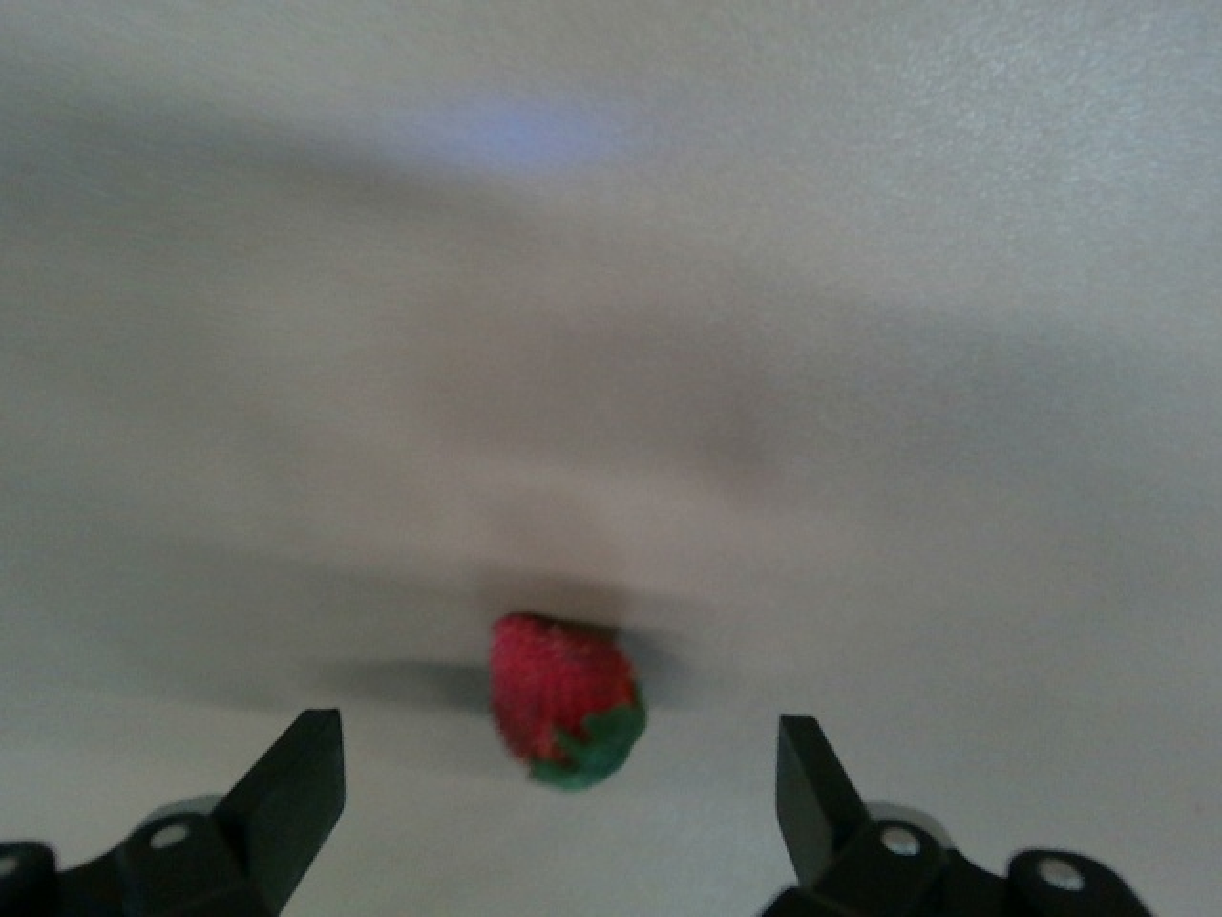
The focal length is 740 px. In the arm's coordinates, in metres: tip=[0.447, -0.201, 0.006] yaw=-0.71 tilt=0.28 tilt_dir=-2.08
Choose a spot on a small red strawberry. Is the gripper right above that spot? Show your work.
Small red strawberry: at (566, 696)
Spot straight below the gripper: (567, 730)
Error right in the picture ≈ 0.000 m
Error up in the picture ≈ 0.012 m
Picture right, in the arm's axes = (cos(yaw), sin(yaw)) = (cos(-0.71), sin(-0.71)) = (0.758, -0.652)
Picture up, in the arm's axes = (-sin(yaw), cos(yaw)) = (0.652, 0.758)
Move = error right × picture right + error up × picture up = 0.000 × (0.758, -0.652) + 0.012 × (0.652, 0.758) = (0.008, 0.009) m
Target = tip + move = (0.447, -0.201) + (0.008, 0.009) = (0.455, -0.192) m
Distance to move = √(0.008² + 0.009²) = 0.012 m
Lined up (within 0.02 m)? 0.012 < 0.02, so yes
